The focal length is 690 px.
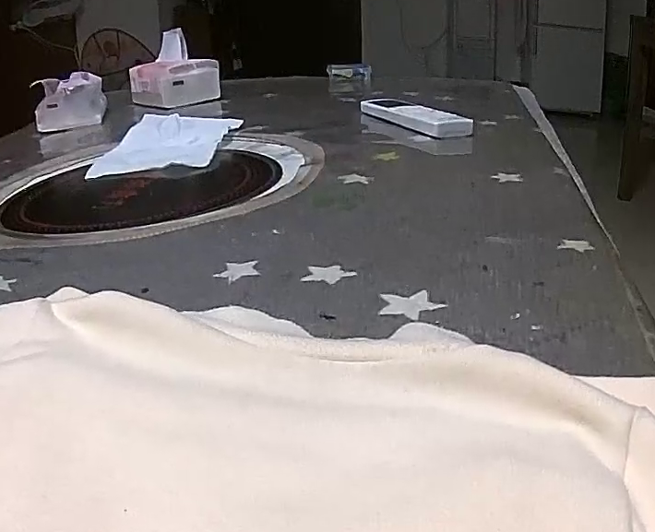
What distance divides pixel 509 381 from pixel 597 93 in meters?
4.56

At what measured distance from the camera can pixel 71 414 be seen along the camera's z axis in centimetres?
18.9

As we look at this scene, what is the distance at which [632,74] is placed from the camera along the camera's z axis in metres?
2.49

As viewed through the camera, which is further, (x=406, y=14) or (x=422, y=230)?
(x=406, y=14)

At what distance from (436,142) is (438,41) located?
14.419ft

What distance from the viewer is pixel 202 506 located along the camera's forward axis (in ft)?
0.51

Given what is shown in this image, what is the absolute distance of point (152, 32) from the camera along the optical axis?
4.08 m

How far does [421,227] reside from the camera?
40.2 centimetres

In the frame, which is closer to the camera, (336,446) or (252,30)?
(336,446)

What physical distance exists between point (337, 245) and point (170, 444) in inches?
8.33

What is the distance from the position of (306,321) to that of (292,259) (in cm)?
7.0

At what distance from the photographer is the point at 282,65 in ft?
16.00

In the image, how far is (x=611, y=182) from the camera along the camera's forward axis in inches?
114.23

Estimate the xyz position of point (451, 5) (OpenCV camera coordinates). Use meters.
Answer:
(0.847, -1.872, 4.551)

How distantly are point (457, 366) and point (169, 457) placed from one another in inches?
3.67

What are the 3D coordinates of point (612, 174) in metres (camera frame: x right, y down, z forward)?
(1.317, -0.470, 3.013)

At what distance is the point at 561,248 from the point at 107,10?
4.30 metres

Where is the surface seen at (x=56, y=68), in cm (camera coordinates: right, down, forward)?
(-165.3, -128.6, 392.2)

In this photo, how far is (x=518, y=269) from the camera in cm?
34.4

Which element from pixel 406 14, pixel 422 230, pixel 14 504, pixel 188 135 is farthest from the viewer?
pixel 406 14

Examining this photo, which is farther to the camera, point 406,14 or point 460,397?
point 406,14

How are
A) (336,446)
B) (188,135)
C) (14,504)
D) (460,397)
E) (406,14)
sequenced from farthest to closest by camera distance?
(406,14) → (188,135) → (460,397) → (336,446) → (14,504)

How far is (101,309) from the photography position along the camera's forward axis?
0.805 feet
